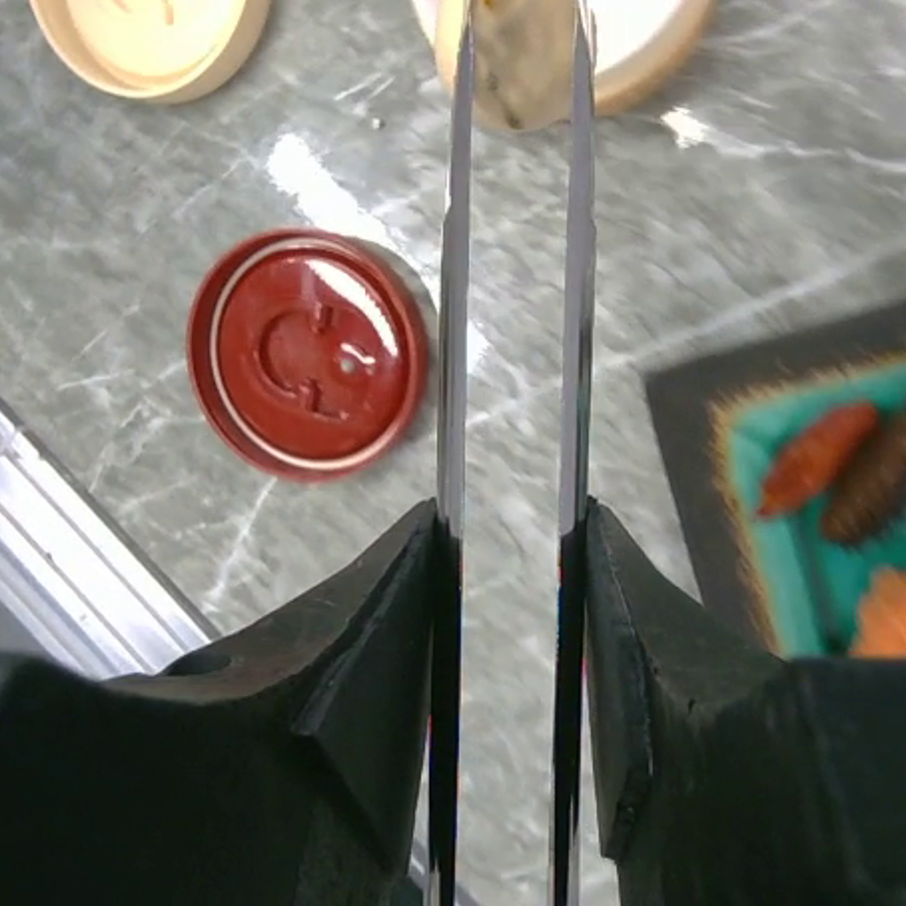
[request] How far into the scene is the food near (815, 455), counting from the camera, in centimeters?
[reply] Maybe 31.0 cm.
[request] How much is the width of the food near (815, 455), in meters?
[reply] About 0.022 m, judging by the image.
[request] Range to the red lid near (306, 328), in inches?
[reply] 14.6 in, roughly.
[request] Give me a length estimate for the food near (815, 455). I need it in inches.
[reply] It measures roughly 2.5 in.
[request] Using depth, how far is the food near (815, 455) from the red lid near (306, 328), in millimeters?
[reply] Estimated: 234 mm.
